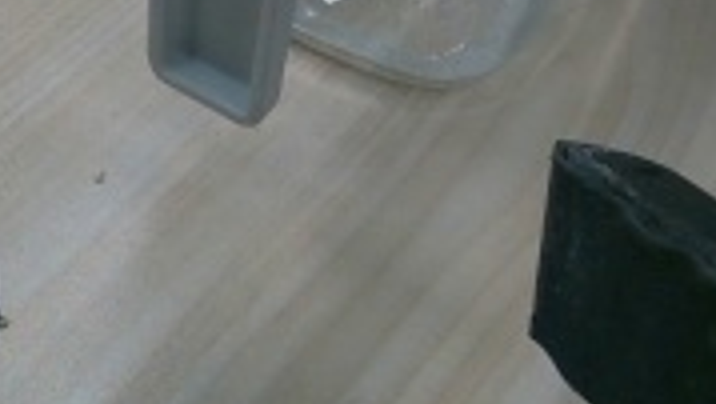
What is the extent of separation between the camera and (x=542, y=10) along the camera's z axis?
0.19 metres

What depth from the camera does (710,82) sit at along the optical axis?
19.0 centimetres

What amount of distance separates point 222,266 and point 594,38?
0.10 m

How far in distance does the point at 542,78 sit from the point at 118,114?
0.09 metres

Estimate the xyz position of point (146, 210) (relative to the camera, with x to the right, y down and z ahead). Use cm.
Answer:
(-3.8, 0.2, 15.1)

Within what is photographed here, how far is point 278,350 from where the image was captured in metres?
0.14

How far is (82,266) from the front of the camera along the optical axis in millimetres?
143

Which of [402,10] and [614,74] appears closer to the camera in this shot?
[402,10]

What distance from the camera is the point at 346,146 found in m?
0.17

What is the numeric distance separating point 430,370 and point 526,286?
2.4cm

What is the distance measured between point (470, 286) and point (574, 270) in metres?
0.06

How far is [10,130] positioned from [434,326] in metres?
0.08

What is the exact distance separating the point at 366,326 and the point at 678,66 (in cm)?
9.1

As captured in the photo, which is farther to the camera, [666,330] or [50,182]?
[50,182]

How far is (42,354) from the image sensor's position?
0.13 m

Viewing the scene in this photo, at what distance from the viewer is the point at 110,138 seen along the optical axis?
0.16 m

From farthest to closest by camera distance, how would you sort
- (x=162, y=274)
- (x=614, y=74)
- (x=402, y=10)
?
(x=614, y=74) > (x=402, y=10) > (x=162, y=274)

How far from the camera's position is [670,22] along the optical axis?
0.20m

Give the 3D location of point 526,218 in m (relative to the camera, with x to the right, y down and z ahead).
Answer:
(0.029, 0.003, 0.164)

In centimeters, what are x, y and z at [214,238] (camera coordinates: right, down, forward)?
(-2.5, 0.6, 15.0)

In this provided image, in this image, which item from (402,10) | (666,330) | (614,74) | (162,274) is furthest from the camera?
(614,74)

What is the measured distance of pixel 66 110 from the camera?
0.16 m
